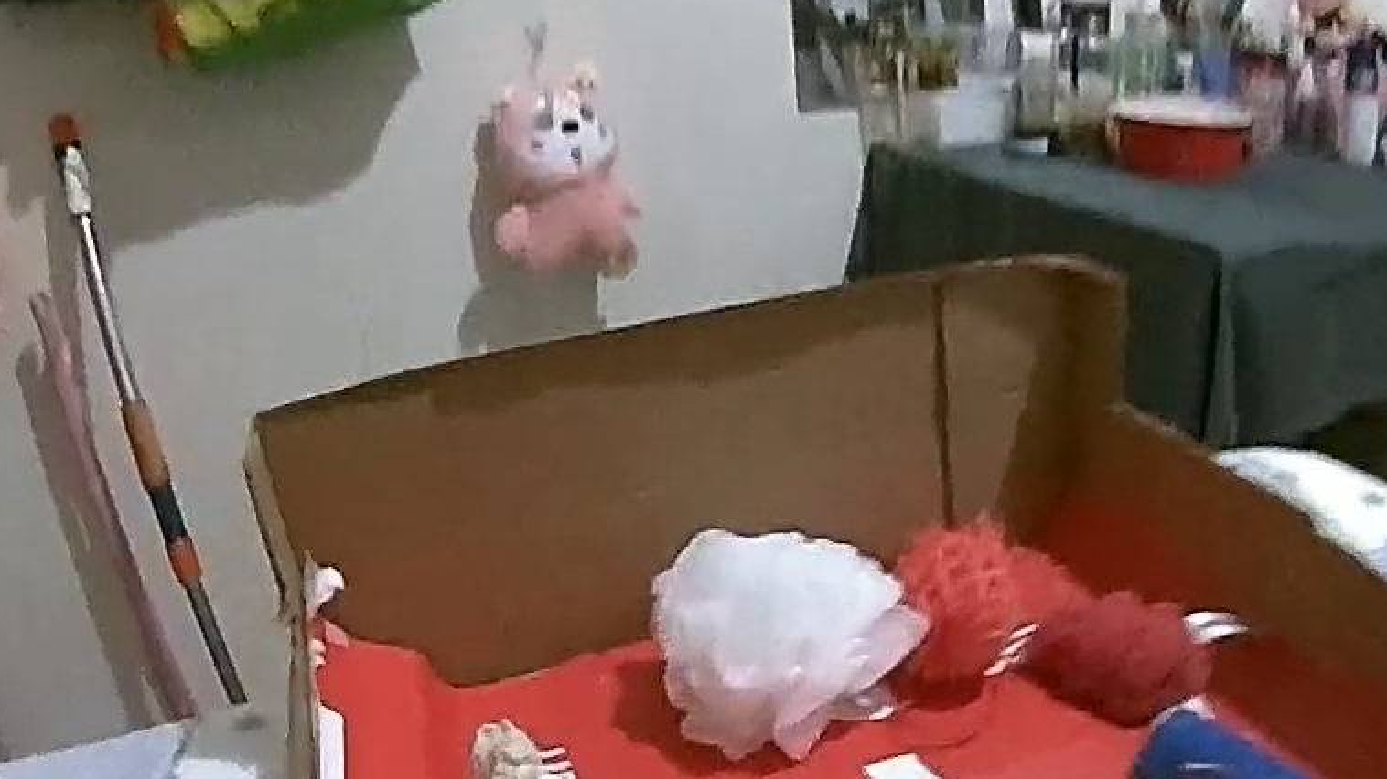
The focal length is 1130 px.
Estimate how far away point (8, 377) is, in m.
1.12
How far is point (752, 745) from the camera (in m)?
0.40
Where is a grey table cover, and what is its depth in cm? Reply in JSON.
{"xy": [1296, 295], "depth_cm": 94.1}
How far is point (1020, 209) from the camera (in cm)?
116.1
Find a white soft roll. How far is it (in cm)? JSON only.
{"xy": [778, 626], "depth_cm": 38.9}
